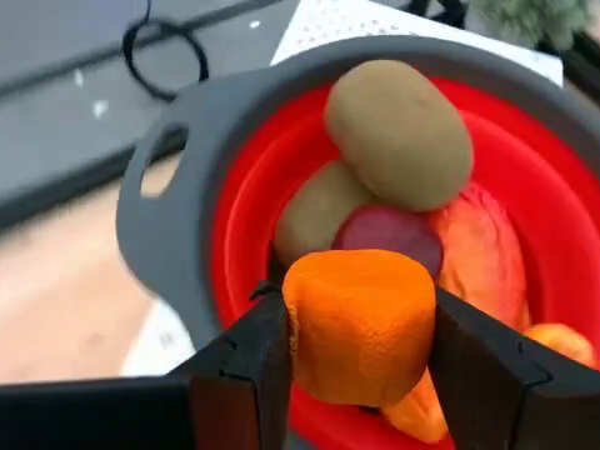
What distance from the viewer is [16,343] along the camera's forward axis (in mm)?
327

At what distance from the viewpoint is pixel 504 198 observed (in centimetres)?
20.8

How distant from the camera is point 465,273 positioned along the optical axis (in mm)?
170

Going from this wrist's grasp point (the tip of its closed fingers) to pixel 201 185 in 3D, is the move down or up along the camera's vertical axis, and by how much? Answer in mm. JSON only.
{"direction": "up", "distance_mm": 35}

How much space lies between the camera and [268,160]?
0.609 ft

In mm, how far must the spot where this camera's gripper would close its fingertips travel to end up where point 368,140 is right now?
73

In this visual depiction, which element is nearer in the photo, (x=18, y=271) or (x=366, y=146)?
(x=366, y=146)

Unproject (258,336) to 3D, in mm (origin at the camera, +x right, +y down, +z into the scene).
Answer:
(-8, 21, 75)

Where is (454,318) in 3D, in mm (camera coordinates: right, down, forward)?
(32, 19, 82)

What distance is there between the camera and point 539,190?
0.653ft

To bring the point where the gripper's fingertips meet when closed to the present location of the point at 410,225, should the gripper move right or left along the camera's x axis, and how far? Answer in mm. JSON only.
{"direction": "right", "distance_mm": 24}

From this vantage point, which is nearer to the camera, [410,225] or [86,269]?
[410,225]

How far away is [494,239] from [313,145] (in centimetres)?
9.4

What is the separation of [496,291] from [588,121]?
0.303 ft

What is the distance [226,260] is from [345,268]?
3.04 inches

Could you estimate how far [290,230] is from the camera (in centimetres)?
18.4

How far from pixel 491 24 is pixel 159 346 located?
477mm

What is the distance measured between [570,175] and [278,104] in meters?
0.145

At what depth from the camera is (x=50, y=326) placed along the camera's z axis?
334 millimetres

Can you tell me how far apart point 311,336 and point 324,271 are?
1.5cm

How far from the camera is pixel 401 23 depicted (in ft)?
1.057

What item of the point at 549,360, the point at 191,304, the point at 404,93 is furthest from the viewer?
the point at 404,93

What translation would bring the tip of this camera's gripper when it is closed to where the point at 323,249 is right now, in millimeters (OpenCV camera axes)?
(-6, -10, 65)

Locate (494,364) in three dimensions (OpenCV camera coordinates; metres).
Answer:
(0.032, 0.023, 0.065)

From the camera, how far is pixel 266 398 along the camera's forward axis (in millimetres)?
66

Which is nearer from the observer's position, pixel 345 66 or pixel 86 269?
pixel 345 66

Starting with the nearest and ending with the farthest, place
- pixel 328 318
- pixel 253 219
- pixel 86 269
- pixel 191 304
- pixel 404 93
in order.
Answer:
pixel 328 318 < pixel 191 304 < pixel 404 93 < pixel 253 219 < pixel 86 269
